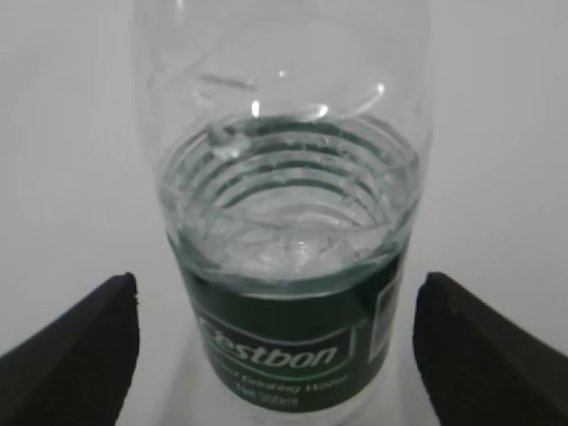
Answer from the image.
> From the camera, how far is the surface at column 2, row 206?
8.7 inches
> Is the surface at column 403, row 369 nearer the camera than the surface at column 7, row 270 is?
Yes
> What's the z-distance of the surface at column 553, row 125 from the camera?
9.1 inches
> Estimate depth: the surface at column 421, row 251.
7.5 inches
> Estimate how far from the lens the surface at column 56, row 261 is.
7.8 inches
